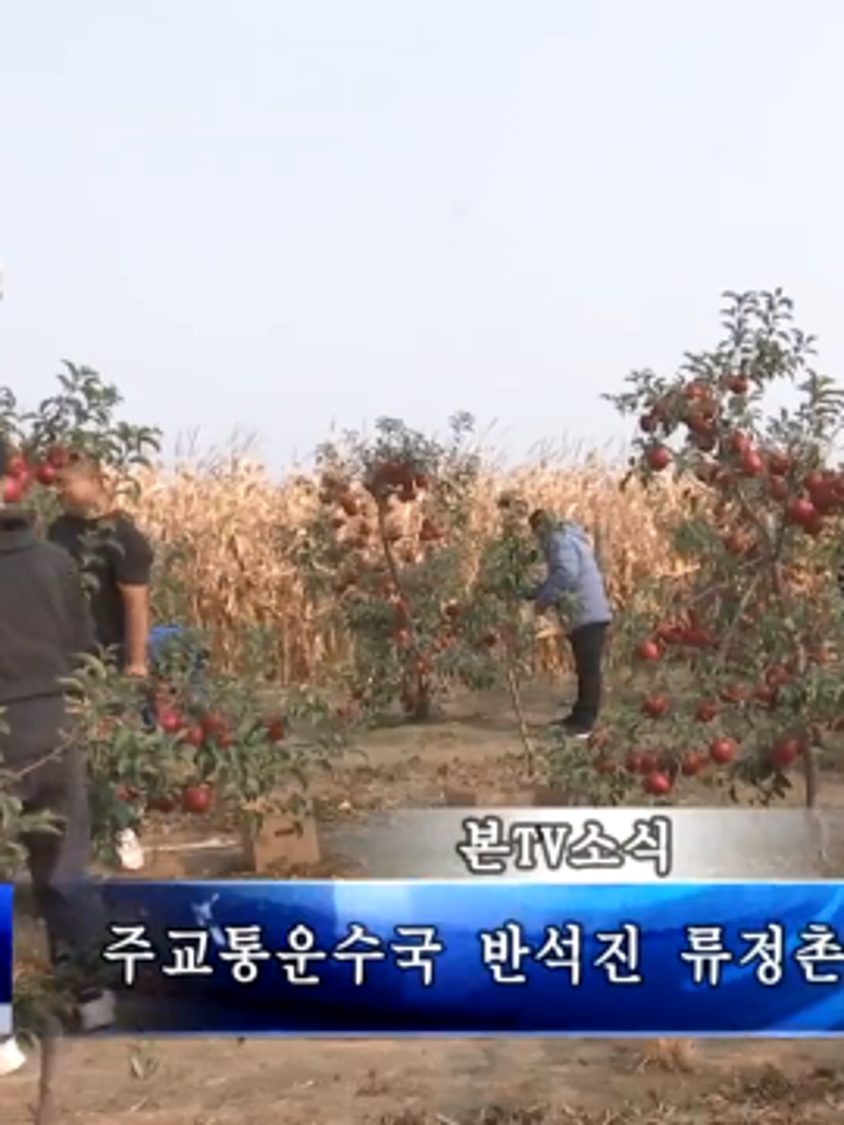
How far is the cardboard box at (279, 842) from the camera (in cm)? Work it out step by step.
Edge pixels: (246, 845), (320, 846)
Physical span ≈ 31.5 cm
Span in pixels = √((320 - 246)² + (846 - 845)²) = 74 px
Focal length ≈ 1610 px
Depth = focal length · physical span / span in pixels = 1610 · 31.5 / 74 = 685.3 cm
